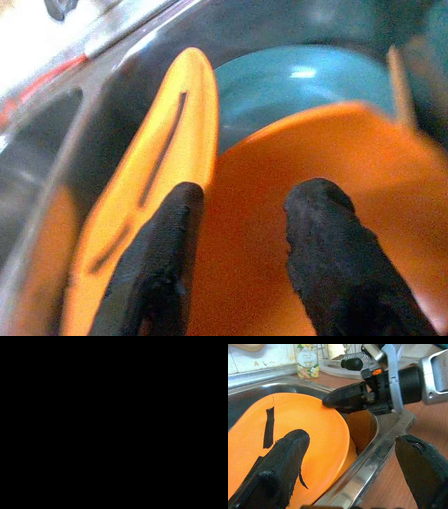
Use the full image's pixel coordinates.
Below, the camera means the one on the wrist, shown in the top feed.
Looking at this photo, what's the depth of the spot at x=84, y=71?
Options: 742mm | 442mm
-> 442mm
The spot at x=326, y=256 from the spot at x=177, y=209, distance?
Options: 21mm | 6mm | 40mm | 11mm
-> 40mm
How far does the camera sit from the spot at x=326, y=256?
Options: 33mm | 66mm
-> 66mm
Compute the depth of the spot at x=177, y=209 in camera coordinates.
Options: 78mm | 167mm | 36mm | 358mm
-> 78mm
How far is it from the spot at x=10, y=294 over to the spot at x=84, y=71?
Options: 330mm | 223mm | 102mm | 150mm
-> 330mm
